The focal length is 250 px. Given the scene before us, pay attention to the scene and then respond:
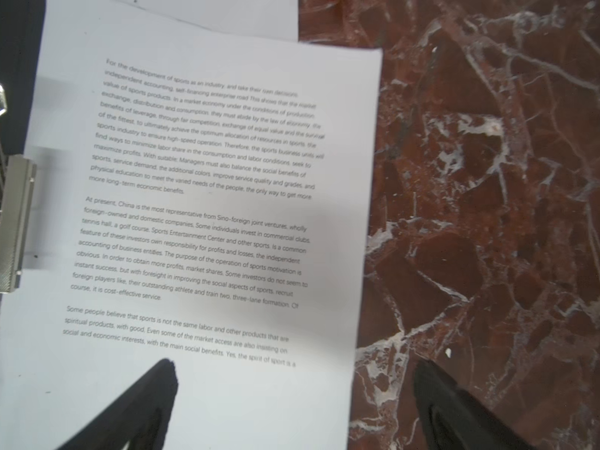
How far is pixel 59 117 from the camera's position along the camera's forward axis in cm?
15.5

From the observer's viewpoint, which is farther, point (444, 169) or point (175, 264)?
point (444, 169)

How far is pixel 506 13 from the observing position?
0.25m

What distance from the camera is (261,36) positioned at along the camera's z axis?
0.628 ft

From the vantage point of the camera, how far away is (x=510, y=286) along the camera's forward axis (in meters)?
0.24

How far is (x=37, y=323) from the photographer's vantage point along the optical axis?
0.15 meters

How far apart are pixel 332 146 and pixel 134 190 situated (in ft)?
0.47

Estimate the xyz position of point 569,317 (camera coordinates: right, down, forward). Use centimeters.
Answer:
(26.5, 8.6, 25.9)

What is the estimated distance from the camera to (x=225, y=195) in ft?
0.58

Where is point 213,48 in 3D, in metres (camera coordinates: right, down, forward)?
(-0.061, -0.116, 0.177)

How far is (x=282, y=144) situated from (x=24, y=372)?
21.1 cm

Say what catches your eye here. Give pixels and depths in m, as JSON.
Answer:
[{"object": "metal clip", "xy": [12, 222], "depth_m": 0.131}]

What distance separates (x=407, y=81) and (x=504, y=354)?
0.812 ft

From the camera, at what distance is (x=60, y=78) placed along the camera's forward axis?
0.509ft

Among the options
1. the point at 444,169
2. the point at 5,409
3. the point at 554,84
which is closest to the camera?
the point at 5,409

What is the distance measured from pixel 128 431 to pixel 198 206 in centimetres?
12.8

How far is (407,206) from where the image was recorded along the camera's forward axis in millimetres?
219

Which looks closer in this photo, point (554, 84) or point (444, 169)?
point (444, 169)
